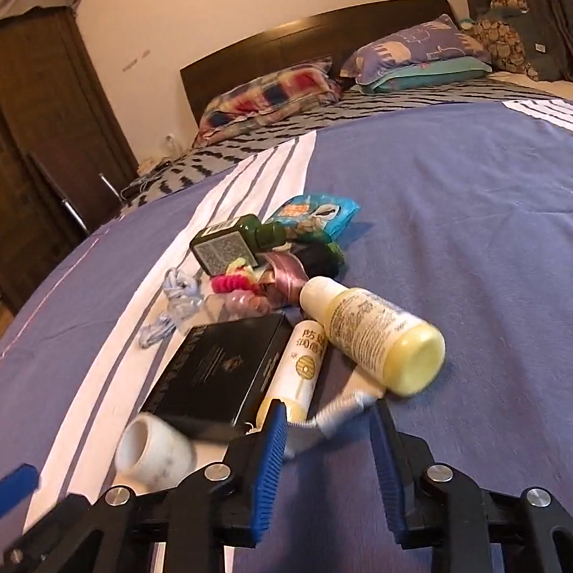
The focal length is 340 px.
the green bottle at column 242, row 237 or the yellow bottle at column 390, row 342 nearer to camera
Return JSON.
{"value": "yellow bottle"}

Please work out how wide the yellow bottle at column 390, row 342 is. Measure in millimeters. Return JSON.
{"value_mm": 28}

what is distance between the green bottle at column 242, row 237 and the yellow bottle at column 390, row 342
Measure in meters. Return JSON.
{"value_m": 0.17}

